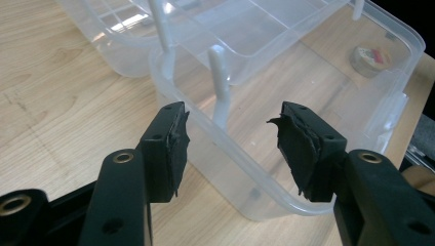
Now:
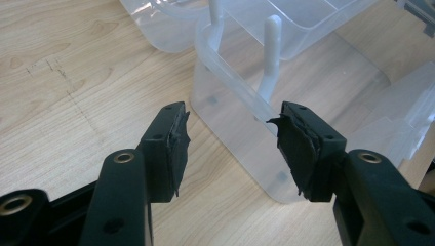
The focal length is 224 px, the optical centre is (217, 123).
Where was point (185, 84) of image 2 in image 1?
[152, 107]
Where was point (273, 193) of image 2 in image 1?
[246, 211]
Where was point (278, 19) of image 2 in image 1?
[220, 49]
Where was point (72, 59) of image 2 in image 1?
[33, 91]
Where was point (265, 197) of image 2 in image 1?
[238, 216]
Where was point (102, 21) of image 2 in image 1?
[65, 48]
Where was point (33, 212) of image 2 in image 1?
on the gripper
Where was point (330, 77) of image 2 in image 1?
[299, 87]
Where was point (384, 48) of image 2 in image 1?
[350, 55]
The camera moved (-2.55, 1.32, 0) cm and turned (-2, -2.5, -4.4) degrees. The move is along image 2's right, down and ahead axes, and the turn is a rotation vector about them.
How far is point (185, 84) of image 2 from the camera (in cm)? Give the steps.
In image 1: (152, 107)
Lens distortion: small
With the camera's turn undone = (152, 107) rotated by (2, 2.5, 4.4) degrees = (164, 95)
Parallax in x = 164 - 185 = -21 px
Pixels from centre = 164 - 217 = -53 px
Depth = (focal length · move right - pixels from centre · move ahead) / parallax = (224 · (-2.55) - (-53) · 0) / (-21) = (-571.2 - 0) / (-21) = -571.2 / (-21) = 27.2 cm
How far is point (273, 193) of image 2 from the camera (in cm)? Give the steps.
In image 1: (246, 211)
Lens distortion: small
With the camera's turn undone = (246, 211) rotated by (2, 2.5, 4.4) degrees = (249, 205)
Parallax in x = 249 - 273 = -24 px
Pixels from centre = 249 - 217 = 32 px
Depth = (focal length · move right - pixels from centre · move ahead) / parallax = (224 · (-2.55) - 32 · 0) / (-24) = (-571.2 - 0) / (-24) = -571.2 / (-24) = 23.8 cm
